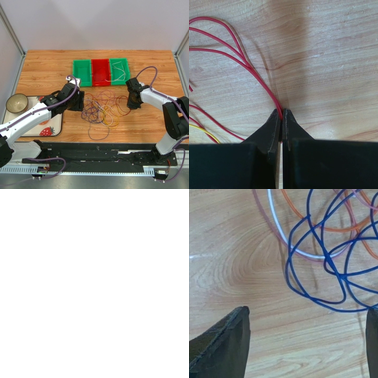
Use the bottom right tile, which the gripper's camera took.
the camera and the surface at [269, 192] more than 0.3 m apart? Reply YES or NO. NO
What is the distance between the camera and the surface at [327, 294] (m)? 0.276
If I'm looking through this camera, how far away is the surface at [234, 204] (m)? 0.254
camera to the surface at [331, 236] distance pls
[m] 0.266
